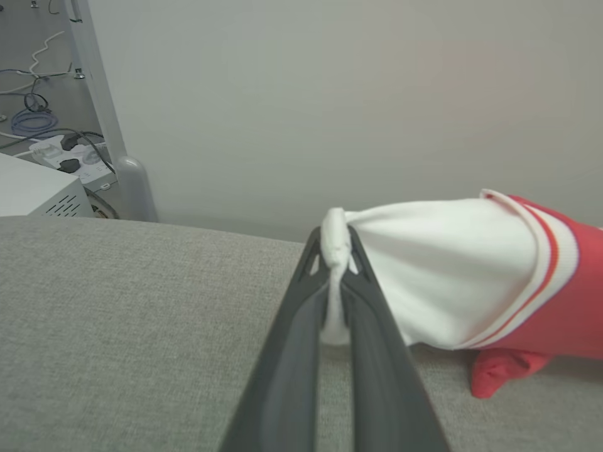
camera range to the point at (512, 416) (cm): 15.8
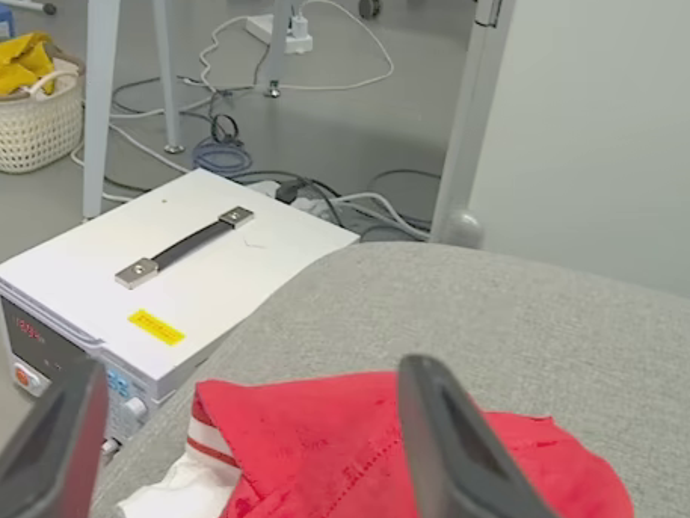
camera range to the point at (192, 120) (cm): 151.2
